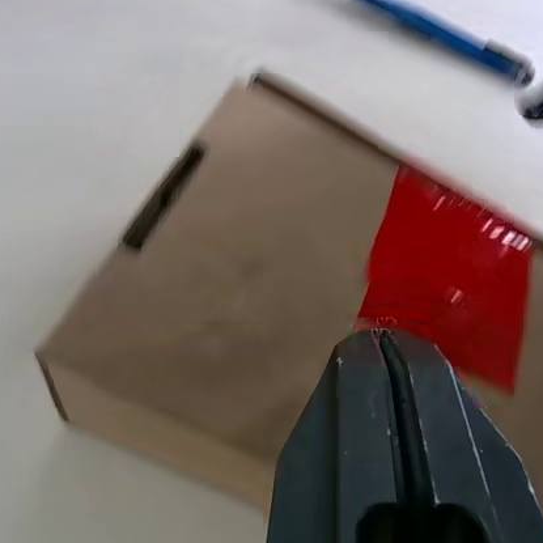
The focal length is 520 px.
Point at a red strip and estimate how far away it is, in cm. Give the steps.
Position in the image: (449, 263)
Endpoints: (377, 237), (524, 314)
Apparent span = √((524 - 377)² + (314 - 237)²) = 166 px
Actual span ≈ 4.2 cm
Distance from the camera = focal length · actual span / apparent span = 520 · 4.2 / 166 = 13.2 cm
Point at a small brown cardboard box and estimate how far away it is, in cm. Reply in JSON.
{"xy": [187, 355], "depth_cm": 9.9}
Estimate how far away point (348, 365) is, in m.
0.074
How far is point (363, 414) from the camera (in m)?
0.064
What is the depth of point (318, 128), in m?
0.136
